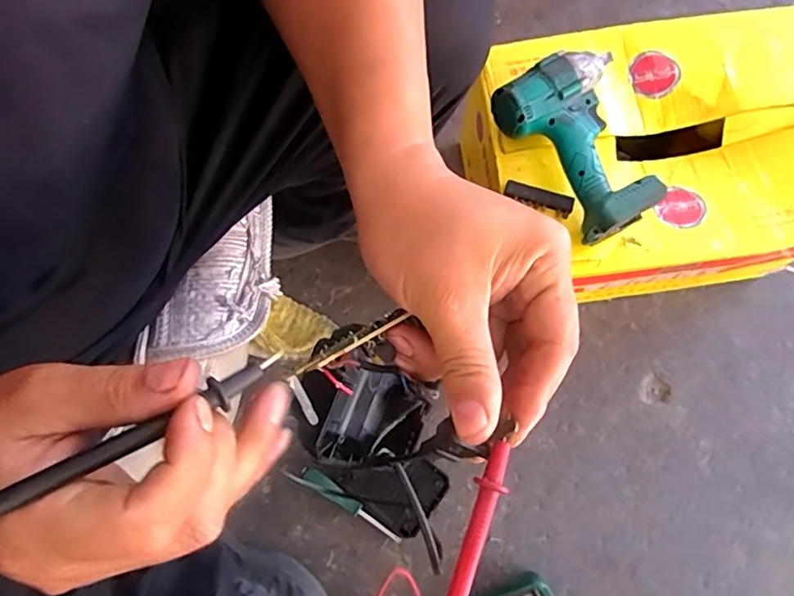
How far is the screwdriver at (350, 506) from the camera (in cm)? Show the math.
Opposite edges: (298, 478), (401, 540)
Actual size across the view ≈ 15.4 cm
Size in the image = √((401 − 298)² + (540 − 478)²) = 120 px
Focal length ≈ 560 px
Depth = focal length × actual size ÷ size in the image = 560 × 15.4 ÷ 120 = 71.9 cm
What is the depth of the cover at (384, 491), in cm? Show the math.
Opposite edges: (325, 474), (446, 474)
Actual size across the view ≈ 15.7 cm
Size in the image = 446 − 325 = 121 px
Depth = focal length × actual size ÷ size in the image = 560 × 15.7 ÷ 121 = 72.7 cm
